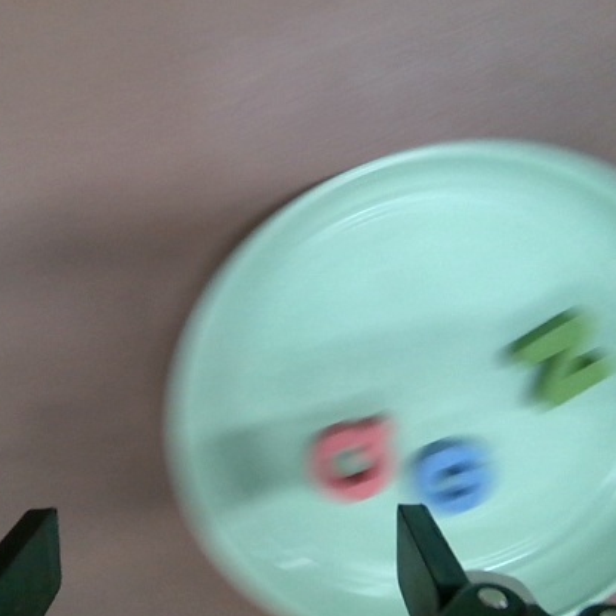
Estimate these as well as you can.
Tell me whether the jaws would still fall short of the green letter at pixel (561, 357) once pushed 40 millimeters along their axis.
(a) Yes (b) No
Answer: a
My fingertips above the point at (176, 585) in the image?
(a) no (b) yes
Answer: b
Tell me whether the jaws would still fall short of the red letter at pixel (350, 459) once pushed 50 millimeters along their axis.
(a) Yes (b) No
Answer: a
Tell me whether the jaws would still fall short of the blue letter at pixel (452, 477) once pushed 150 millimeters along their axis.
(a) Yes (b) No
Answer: b
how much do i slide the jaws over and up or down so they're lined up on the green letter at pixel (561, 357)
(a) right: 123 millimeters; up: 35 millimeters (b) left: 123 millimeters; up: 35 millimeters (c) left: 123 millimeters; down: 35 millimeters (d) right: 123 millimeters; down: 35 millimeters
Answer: a
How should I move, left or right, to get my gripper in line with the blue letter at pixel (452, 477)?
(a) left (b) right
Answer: b
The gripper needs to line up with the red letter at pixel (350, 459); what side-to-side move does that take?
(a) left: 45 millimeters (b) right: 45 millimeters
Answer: b
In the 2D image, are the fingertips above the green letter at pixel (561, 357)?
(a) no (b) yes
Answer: a
